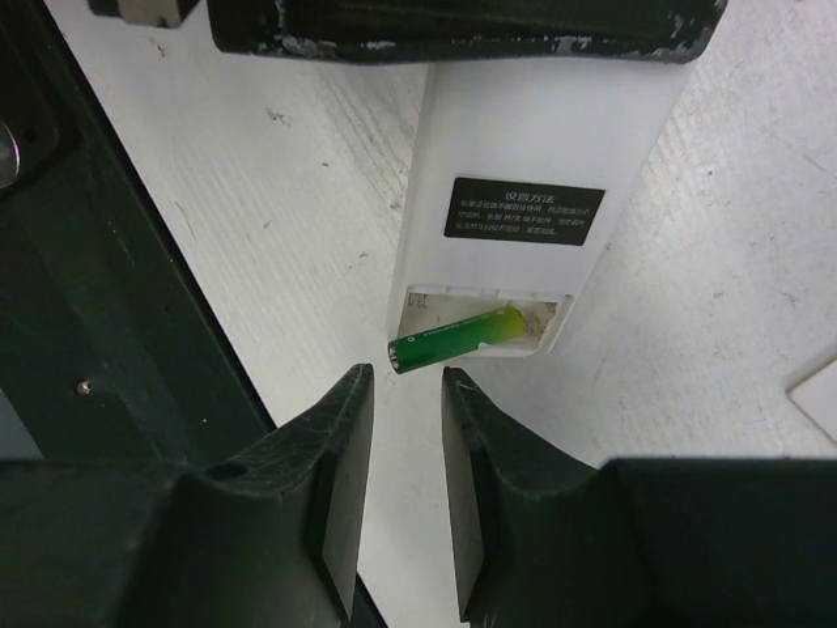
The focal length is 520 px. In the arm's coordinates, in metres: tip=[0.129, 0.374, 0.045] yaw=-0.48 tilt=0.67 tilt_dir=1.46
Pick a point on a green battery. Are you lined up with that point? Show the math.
Green battery: at (428, 347)
Spot straight below the gripper: (411, 369)
Gap right in the picture ≈ 0.005 m
Gap up in the picture ≈ 0.006 m
Picture right, in the arm's axes = (cos(yaw), sin(yaw)) = (cos(-0.48), sin(-0.48)) = (0.887, -0.462)
Picture up, in the arm's axes = (-sin(yaw), cos(yaw)) = (0.462, 0.887)
Move = gap right × picture right + gap up × picture up = 0.005 × (0.887, -0.462) + 0.006 × (0.462, 0.887) = (0.007, 0.003) m
Target = tip + move = (0.129, 0.374) + (0.007, 0.003) = (0.136, 0.377) m
Distance to move = √(0.007² + 0.003²) = 0.008 m
Lined up (within 0.02 m)? 0.008 < 0.02, so yes
